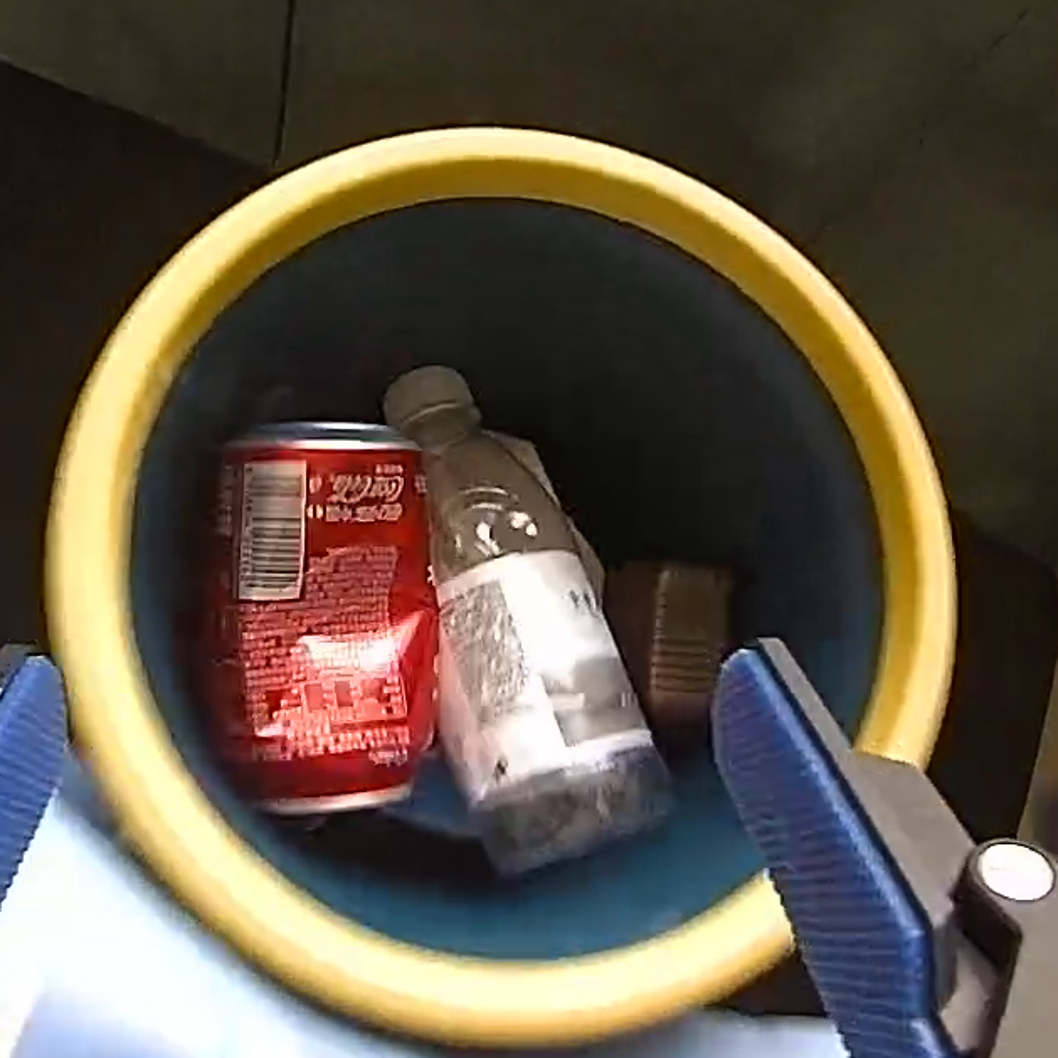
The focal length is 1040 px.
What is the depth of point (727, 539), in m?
0.344
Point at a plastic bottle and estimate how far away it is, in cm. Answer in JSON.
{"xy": [532, 624], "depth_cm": 31.3}
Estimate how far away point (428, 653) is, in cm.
31.4
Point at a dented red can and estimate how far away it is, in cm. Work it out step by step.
Position in the image: (322, 624)
Edge pixels: (315, 424), (315, 814)
Apparent size = 814 - 424 = 390 px
True size ≈ 11.7 cm
Depth = focal length * true size / apparent size = 1040 * 11.7 / 390 = 31.2 cm
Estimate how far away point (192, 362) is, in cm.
26.4
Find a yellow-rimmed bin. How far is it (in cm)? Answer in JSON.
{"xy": [507, 978], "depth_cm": 20.8}
